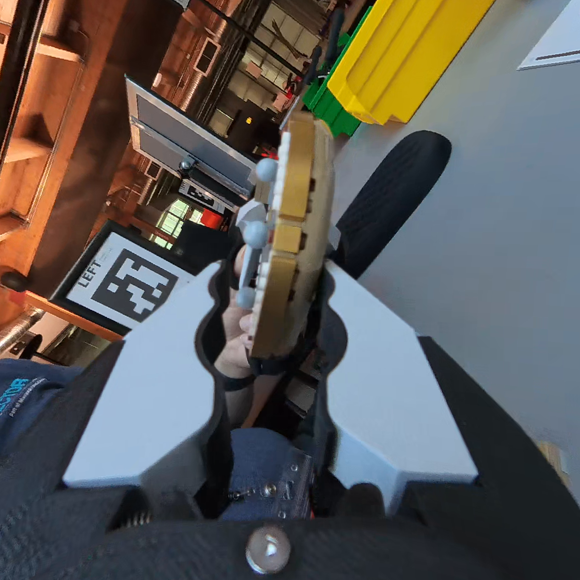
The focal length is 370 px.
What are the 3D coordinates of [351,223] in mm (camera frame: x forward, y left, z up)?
(423, -68, 77)

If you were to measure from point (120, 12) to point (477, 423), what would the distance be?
5.696m

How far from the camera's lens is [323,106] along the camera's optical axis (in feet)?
2.516

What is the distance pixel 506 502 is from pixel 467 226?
0.768 ft

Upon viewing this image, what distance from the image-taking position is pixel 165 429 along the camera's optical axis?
0.228ft

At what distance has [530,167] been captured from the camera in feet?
0.778

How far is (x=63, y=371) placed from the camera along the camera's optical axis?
1.348ft

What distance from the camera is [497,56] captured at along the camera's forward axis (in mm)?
355

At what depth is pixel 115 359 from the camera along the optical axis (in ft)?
0.279

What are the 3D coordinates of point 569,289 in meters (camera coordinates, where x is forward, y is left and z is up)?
(0.172, -0.125, 0.001)

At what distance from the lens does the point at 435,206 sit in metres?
0.317

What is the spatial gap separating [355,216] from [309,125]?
0.307m

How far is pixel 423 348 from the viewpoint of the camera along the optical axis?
9.1cm

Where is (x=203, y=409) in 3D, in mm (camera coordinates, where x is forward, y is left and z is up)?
(74, 18, -24)

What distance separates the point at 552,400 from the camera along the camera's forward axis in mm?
154
